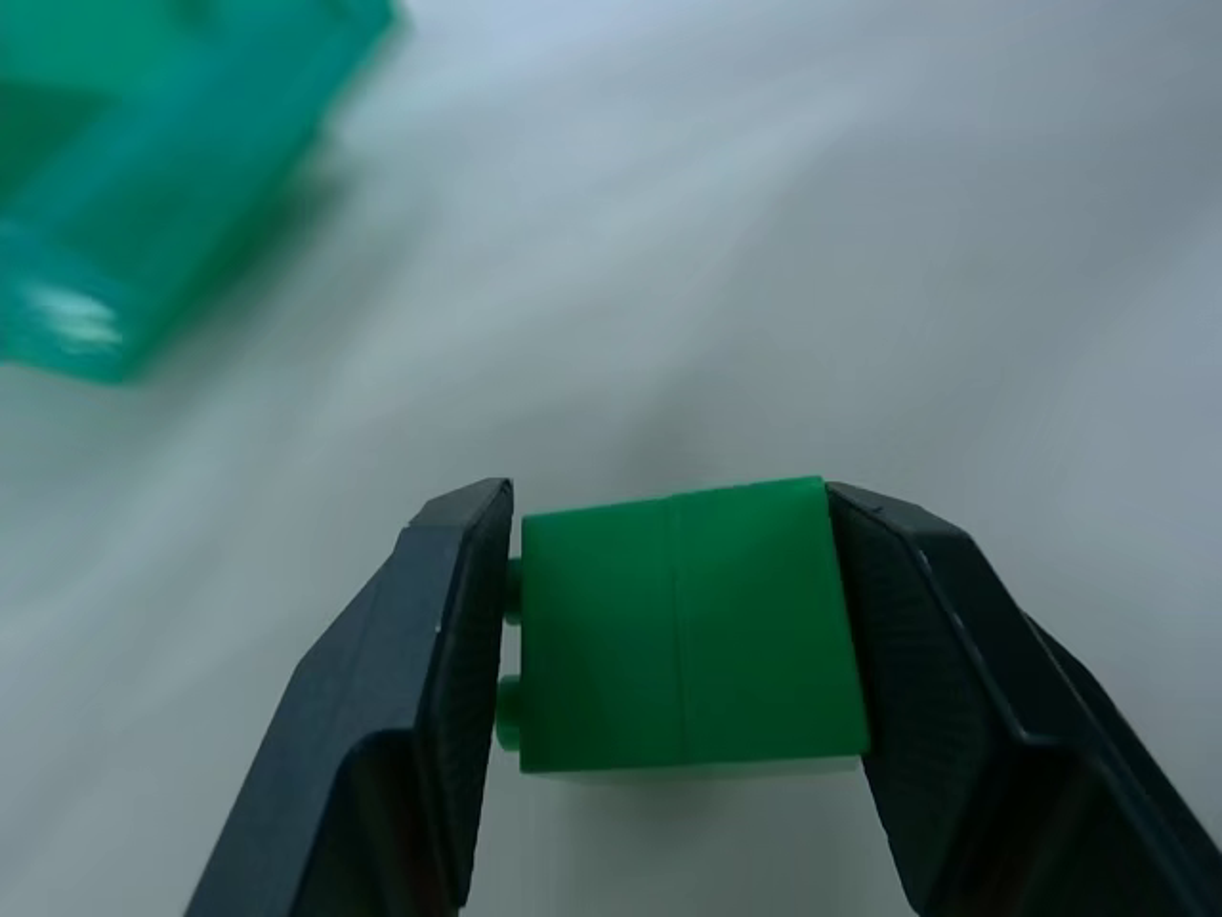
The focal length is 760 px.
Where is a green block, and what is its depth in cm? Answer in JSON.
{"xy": [684, 650], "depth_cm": 8.3}
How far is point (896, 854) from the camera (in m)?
0.073
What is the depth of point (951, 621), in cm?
6.5
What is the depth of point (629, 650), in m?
0.084
